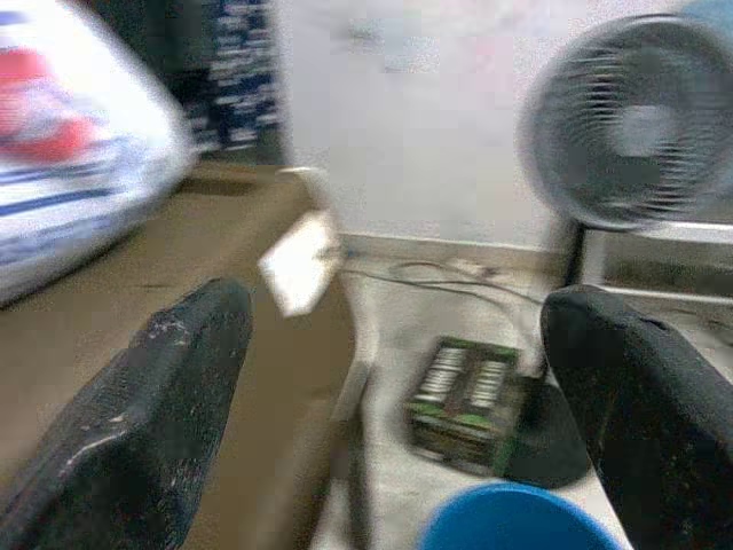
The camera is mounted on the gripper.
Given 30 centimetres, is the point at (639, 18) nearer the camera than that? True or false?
false
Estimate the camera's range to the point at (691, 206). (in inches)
around 22.2 inches
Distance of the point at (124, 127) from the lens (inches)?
around 13.3 inches
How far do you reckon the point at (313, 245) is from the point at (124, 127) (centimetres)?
around 16.6 centimetres
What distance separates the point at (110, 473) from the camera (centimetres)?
around 5.5 centimetres
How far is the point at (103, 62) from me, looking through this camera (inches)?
around 13.8 inches
